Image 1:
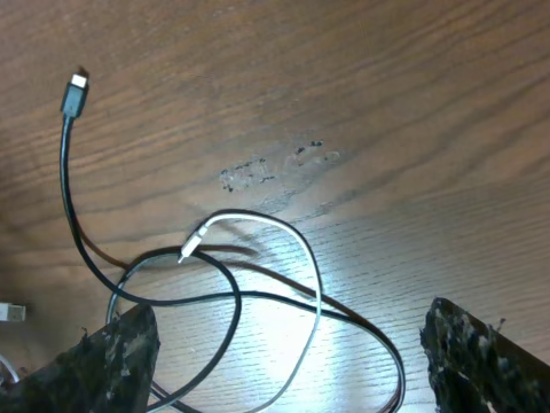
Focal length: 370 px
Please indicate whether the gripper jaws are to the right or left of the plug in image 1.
right
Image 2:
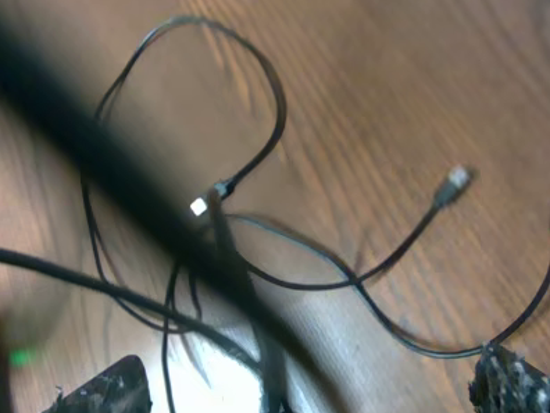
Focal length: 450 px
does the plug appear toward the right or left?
right
